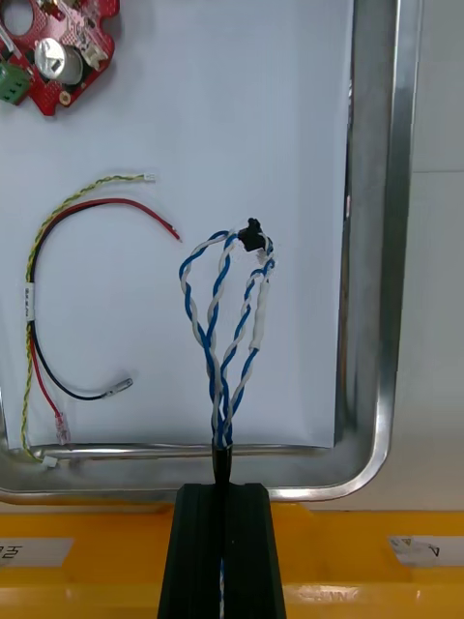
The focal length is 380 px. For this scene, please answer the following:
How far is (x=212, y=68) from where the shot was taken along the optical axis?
188 millimetres

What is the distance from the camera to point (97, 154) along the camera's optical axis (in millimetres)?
201

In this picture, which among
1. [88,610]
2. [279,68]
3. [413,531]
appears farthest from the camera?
[413,531]

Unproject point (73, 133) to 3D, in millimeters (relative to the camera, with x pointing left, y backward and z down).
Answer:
(79, -198, -92)

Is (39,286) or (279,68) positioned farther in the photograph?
(39,286)

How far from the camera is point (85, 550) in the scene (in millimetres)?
232

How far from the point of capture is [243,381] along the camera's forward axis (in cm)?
23.2

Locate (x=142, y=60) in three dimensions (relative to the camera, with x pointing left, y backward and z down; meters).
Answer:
(0.040, -0.188, -0.124)

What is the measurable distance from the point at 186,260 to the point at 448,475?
0.23 meters

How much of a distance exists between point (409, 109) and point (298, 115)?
53 millimetres

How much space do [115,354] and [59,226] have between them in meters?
0.08

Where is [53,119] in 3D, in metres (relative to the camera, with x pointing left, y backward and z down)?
(0.089, -0.197, -0.099)

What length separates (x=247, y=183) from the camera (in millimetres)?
203

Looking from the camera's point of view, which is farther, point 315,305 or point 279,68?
point 315,305

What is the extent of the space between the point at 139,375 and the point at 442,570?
204 millimetres

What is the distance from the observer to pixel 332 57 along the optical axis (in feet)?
0.61

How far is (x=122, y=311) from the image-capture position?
0.738 feet

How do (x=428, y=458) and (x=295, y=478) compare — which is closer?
(x=295, y=478)

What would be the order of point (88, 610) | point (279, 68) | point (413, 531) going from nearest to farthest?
point (279, 68) < point (88, 610) < point (413, 531)

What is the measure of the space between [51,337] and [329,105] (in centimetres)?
20.2

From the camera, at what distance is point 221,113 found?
19.3cm

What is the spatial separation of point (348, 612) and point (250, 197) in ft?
0.74

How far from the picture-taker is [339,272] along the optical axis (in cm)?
21.4
